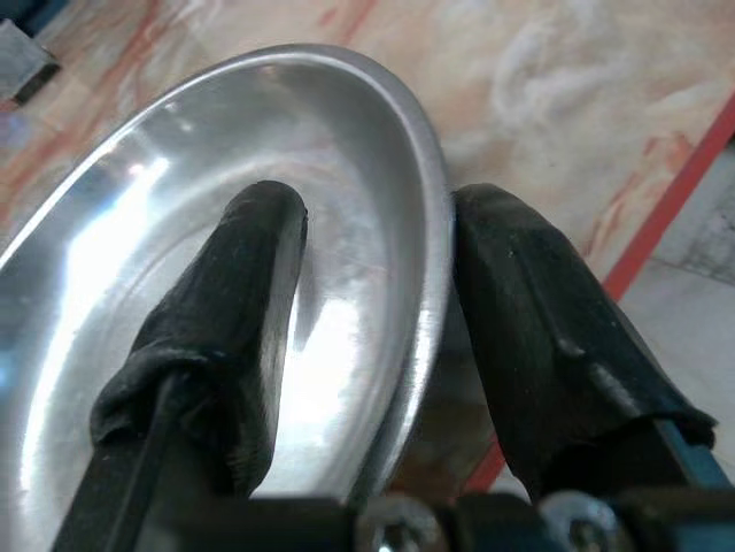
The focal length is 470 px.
- how far away is point column 446, row 465 from the camera in this shot
In centimetres, please. Format: JSON
- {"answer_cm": 9.7}
- Please compare point column 601, row 227 and point column 542, row 120 and say which is nearer to the camera. Format: JSON
- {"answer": "point column 601, row 227"}
- Could you estimate how far point column 61, row 66 is from the camera, in centimetres? Format: JSON
- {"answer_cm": 46.4}
